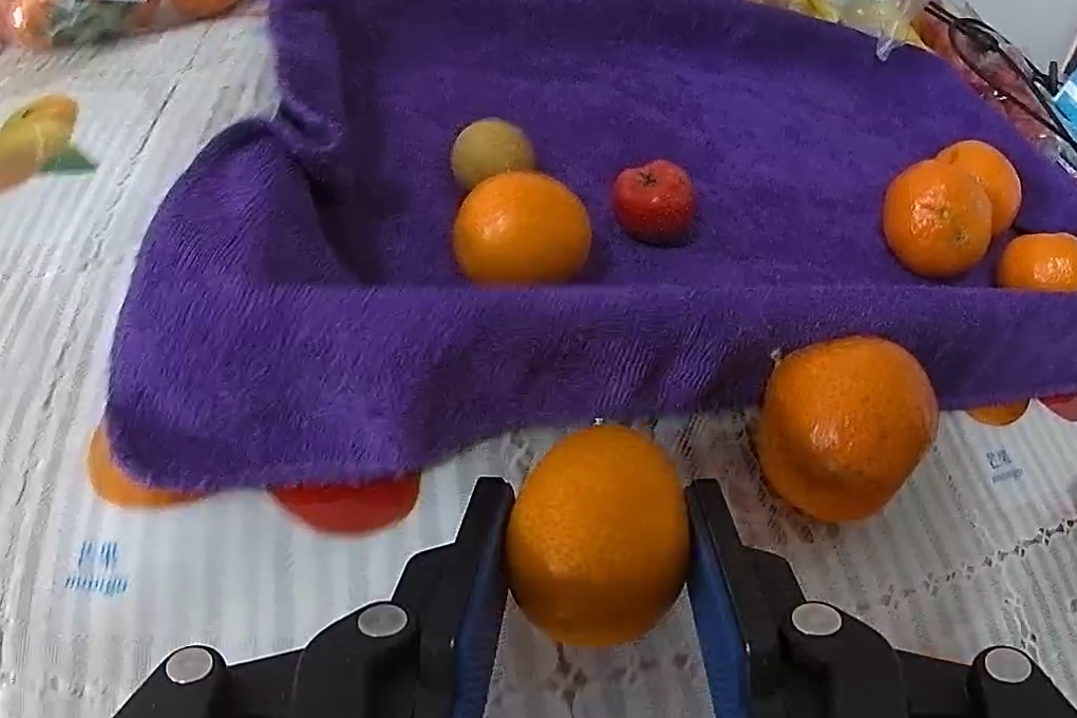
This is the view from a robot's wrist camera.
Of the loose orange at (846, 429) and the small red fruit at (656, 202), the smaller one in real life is the small red fruit.
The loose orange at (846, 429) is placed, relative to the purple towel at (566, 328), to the right in this shot.
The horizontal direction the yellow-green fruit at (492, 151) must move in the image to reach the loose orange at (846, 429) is right.
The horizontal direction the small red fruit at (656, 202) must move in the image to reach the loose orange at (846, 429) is right.
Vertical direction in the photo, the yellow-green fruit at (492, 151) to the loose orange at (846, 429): down.
